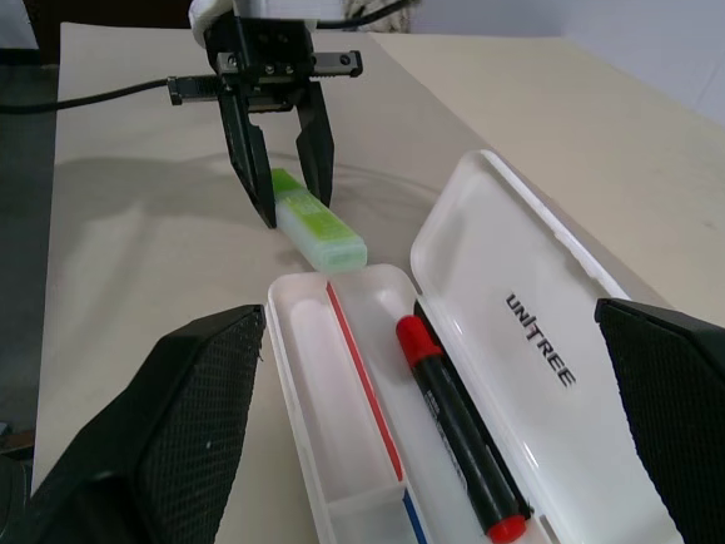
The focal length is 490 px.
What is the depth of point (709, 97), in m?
0.697
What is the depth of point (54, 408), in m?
0.225
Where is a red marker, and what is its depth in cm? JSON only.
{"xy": [488, 490], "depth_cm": 20.5}
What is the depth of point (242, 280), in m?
0.300
